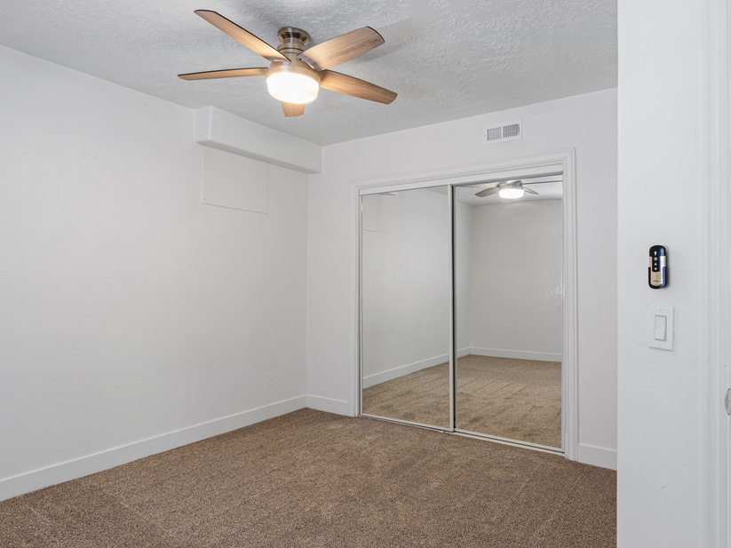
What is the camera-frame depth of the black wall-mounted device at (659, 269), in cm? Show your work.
Edges: (657, 245), (657, 288)
Physical span across the view ~ 11.1 cm
Span in pixels = 288 - 245 = 43 px
Focal length ~ 460 px
Depth = focal length * physical span / span in pixels = 460 * 11.1 / 43 = 118.7 cm
